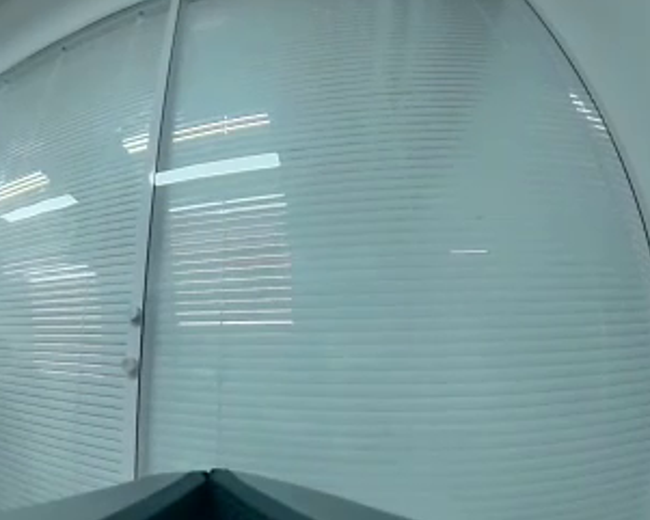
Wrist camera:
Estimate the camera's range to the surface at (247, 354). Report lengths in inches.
21.5

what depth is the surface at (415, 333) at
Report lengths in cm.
55.9

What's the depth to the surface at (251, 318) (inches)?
22.3

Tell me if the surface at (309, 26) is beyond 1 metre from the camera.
No.

